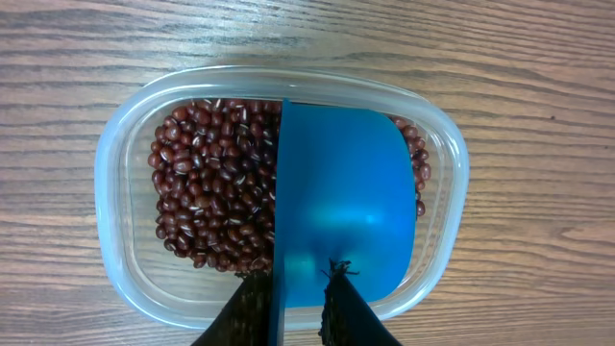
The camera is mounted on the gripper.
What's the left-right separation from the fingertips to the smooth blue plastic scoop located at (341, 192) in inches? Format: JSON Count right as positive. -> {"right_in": 0.5}
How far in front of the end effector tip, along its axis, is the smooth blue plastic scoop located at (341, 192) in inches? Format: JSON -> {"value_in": 0.7}
